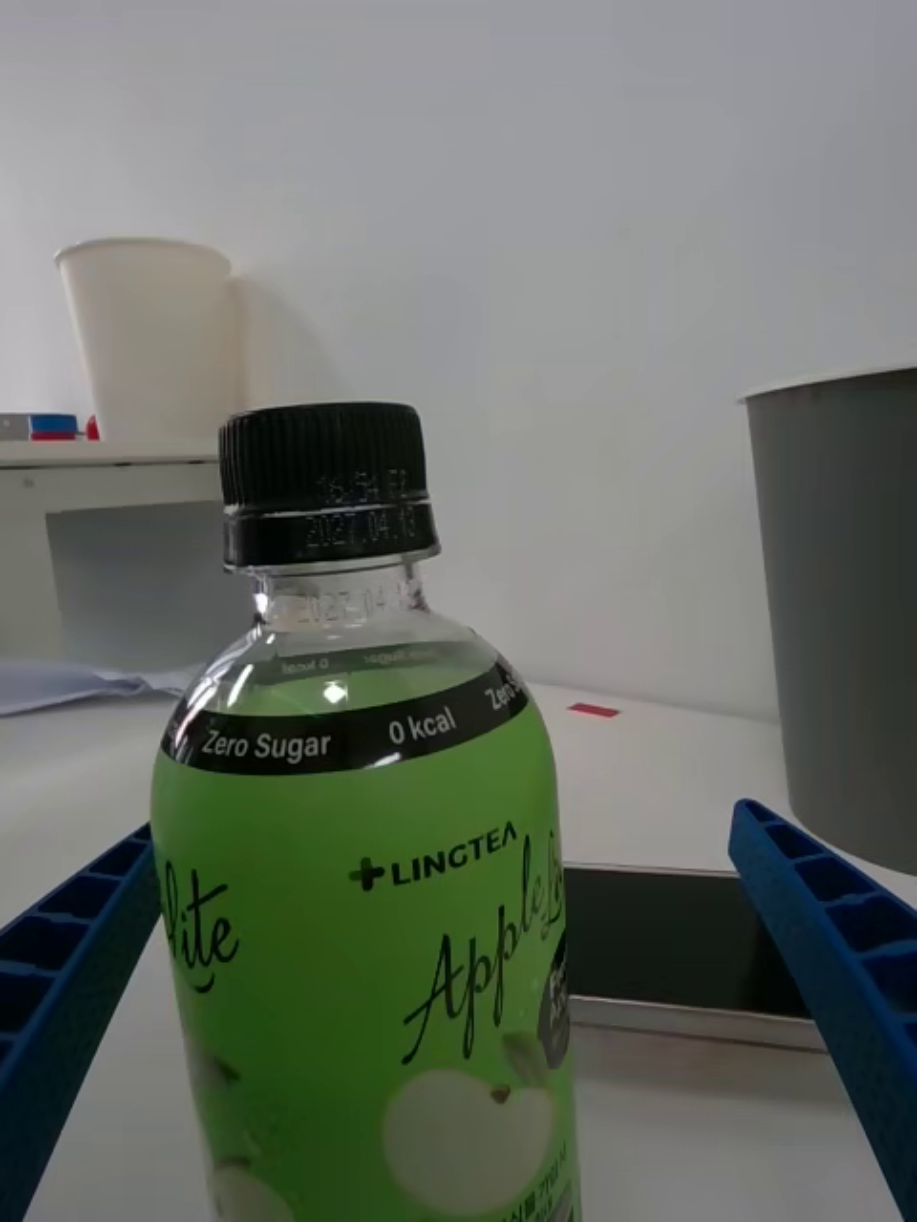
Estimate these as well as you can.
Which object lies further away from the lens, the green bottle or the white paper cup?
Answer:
Probably the white paper cup.
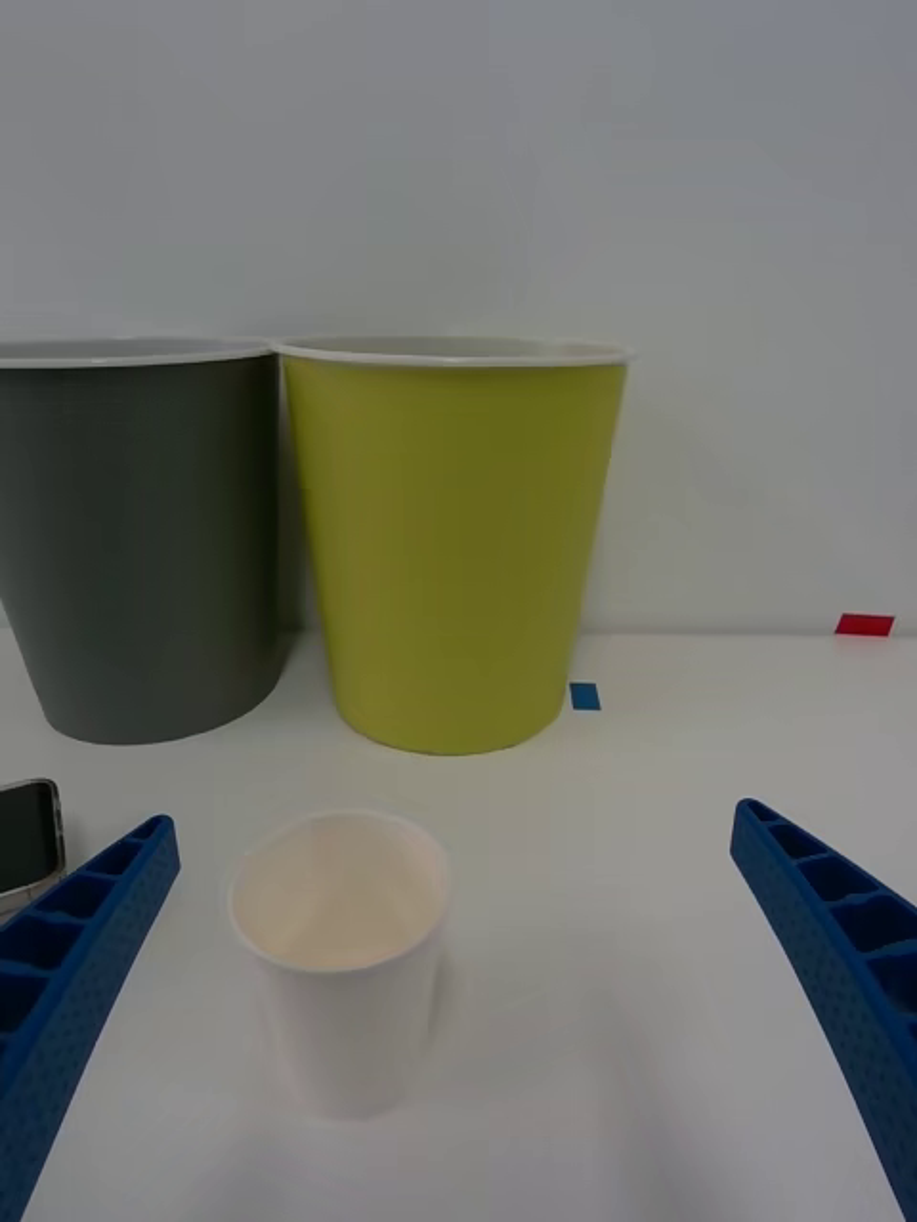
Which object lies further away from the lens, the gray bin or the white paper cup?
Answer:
Probably the gray bin.
